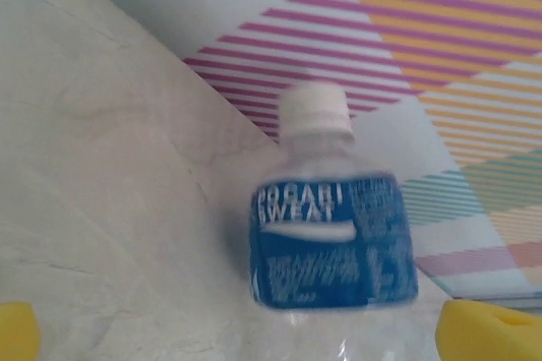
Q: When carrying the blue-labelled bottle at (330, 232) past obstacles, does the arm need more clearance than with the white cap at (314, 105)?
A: yes
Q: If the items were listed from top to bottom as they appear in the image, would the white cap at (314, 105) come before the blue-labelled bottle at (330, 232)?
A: yes
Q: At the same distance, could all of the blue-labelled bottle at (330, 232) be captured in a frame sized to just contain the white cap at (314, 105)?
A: no
